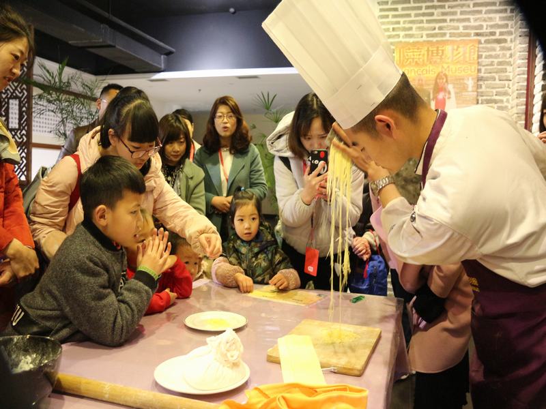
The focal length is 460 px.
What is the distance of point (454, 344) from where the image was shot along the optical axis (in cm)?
187

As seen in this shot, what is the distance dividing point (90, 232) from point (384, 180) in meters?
1.01

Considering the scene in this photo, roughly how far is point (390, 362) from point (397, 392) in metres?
1.99

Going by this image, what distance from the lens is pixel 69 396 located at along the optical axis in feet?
3.69

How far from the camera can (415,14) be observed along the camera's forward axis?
5598 millimetres

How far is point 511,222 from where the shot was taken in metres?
1.20

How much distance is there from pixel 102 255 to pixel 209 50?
22.7 ft

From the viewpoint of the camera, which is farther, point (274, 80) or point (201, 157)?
point (274, 80)

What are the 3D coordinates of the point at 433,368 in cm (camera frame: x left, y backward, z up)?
(-66, -190, -68)

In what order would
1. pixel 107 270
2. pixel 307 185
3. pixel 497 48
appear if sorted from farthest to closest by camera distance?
1. pixel 497 48
2. pixel 307 185
3. pixel 107 270

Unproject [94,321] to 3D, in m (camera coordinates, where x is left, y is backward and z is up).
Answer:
(0.54, -1.39, -0.35)

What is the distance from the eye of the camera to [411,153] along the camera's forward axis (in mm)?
1432

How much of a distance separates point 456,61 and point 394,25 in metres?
0.87

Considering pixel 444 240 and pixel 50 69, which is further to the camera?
pixel 50 69

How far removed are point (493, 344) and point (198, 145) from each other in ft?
10.8

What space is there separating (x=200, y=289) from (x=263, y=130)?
10454 millimetres

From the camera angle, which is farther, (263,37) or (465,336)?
(263,37)

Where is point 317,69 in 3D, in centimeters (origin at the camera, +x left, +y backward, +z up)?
(-14, -148, 44)

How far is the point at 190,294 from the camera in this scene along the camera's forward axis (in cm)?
207

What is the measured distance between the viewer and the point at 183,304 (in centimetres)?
196

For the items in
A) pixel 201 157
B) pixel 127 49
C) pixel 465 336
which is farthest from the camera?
pixel 127 49

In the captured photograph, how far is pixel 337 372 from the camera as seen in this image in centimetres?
129

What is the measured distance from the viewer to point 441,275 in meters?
1.81
